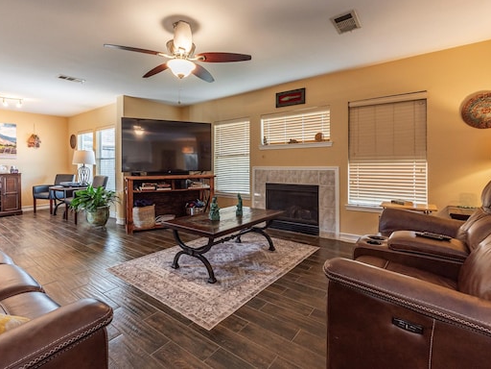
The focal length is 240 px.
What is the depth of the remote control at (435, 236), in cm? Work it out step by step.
Opposite edges: (415, 233), (450, 239)
Physical size across the view: about 25.1 cm
Apparent size = sqrt((450 - 415)^2 + (239 - 233)^2) = 36 px
Depth = focal length * physical size / apparent size = 240 * 25.1 / 36 = 167.3 cm
